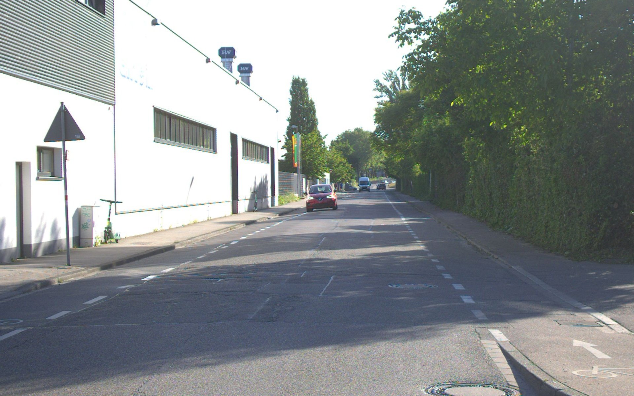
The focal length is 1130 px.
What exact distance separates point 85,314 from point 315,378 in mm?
5835

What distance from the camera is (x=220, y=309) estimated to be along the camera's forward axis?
14.5 meters

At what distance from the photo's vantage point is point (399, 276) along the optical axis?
1947 cm

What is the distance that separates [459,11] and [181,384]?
68.6ft

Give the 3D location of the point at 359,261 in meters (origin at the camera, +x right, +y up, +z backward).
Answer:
(0.88, -1.33, -22.48)

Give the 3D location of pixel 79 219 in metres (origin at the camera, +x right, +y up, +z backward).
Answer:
(-5.76, -0.61, -27.67)

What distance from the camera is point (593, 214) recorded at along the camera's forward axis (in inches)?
926

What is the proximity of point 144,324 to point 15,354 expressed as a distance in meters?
2.30

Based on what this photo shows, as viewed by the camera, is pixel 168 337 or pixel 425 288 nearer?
pixel 168 337

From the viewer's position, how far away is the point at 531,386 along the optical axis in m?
9.04

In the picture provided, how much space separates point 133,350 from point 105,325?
243cm

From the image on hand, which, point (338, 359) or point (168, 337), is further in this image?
point (168, 337)

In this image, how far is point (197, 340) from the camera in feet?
37.7

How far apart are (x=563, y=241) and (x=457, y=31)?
5.37 m

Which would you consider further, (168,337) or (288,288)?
(288,288)

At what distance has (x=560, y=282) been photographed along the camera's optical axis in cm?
1917

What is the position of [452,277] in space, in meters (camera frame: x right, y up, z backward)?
(2.38, -1.44, -19.62)

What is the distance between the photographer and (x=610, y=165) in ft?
74.7

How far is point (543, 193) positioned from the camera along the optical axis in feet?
98.4

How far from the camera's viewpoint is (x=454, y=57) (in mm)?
24914

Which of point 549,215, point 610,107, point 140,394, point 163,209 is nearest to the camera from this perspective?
point 140,394

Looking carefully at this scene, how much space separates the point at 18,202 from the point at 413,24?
962cm

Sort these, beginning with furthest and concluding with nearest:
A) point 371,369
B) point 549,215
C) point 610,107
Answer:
point 549,215
point 610,107
point 371,369
